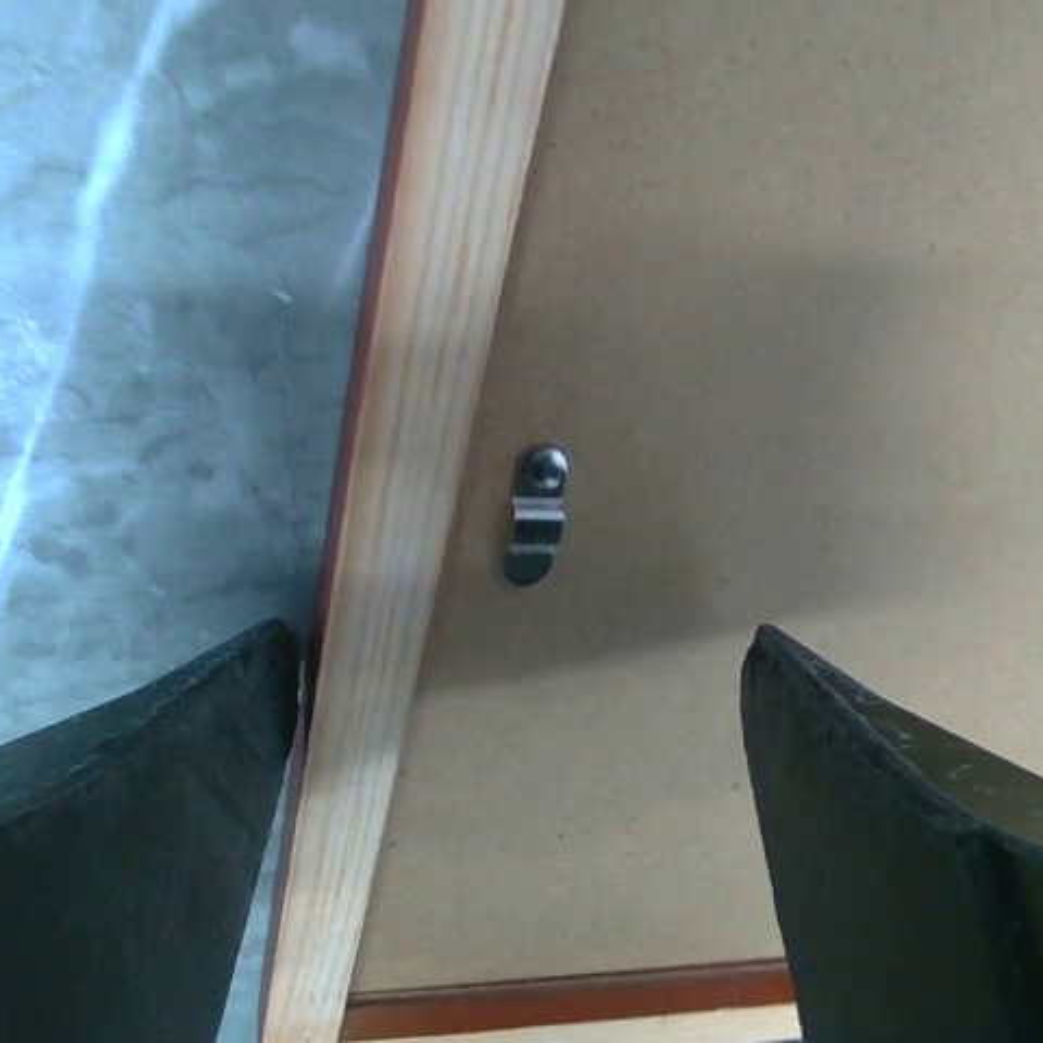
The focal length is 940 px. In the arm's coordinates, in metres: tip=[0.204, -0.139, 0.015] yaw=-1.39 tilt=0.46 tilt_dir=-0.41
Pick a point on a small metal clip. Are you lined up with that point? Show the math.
Small metal clip: at (539, 479)
Going straight down, the gripper lands at: (504, 610)
Offset right in the image ≈ 0.005 m
Offset up in the image ≈ 0.024 m
Image right, in the arm's axes = (cos(yaw), sin(yaw)) = (cos(-1.39), sin(-1.39)) = (0.180, -0.984)
Image up, in the arm's axes = (-sin(yaw), cos(yaw)) = (0.984, 0.180)
Move = offset right × image right + offset up × image up = 0.005 × (0.180, -0.984) + 0.024 × (0.984, 0.180) = (0.025, -0.001) m
New position = tip + move = (0.204, -0.139) + (0.025, -0.001) = (0.229, -0.140) m
Distance to move = √(0.025² + (-0.001)²) = 0.025 m
Lined up (within 0.02 m)? 0.025 ≥ 0.02, so no
